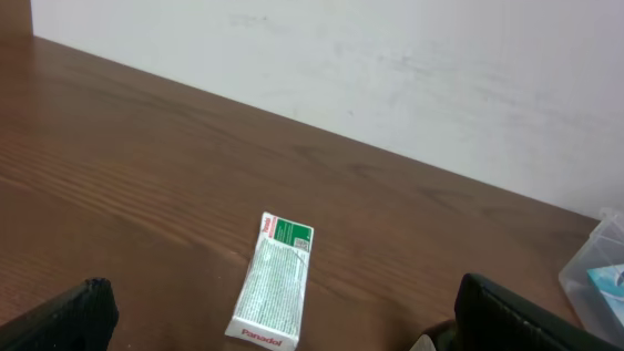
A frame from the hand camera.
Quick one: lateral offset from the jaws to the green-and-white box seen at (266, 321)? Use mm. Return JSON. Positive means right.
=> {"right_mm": -8}
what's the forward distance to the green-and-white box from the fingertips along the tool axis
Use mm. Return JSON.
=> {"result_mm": 107}
